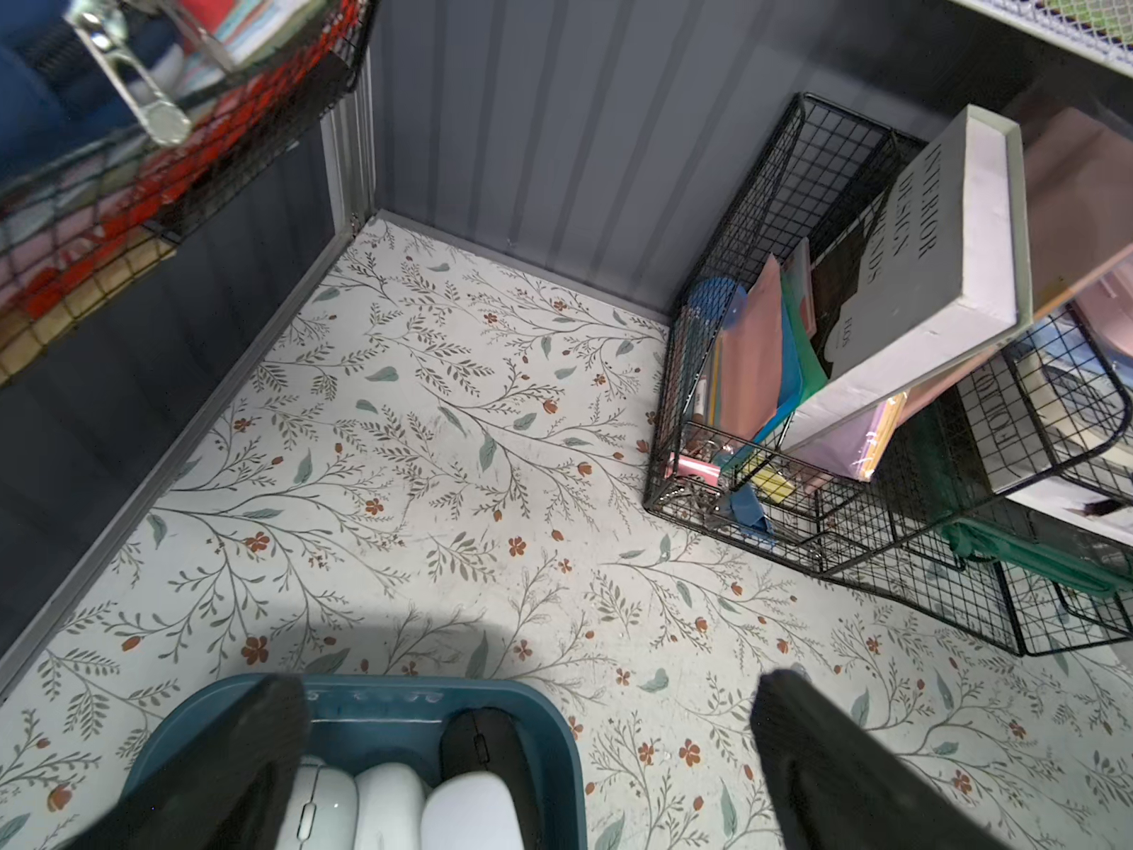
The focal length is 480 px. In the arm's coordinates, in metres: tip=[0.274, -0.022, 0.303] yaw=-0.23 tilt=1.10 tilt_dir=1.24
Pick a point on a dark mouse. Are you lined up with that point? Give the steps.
Dark mouse: pixel (480, 737)
Where the gripper would land, going straight down: (438, 760)
Error right in the picture ~ 0.026 m
Error up in the picture ~ 0.012 m
Picture right, in the arm's axes = (cos(yaw), sin(yaw)) = (cos(-0.23), sin(-0.23)) = (0.974, -0.228)
Picture up, in the arm's axes = (-sin(yaw), cos(yaw)) = (0.228, 0.974)
Move = error right * picture right + error up * picture up = 0.026 * (0.974, -0.228) + 0.012 * (0.228, 0.974) = (0.028, 0.006) m
New position = tip + move = (0.274, -0.022) + (0.028, 0.006) = (0.302, -0.016) m
Distance to move = sqrt(0.028**2 + 0.006**2) = 0.029 m
Lined up (within 0.02 m)? 0.029 >= 0.02, so no
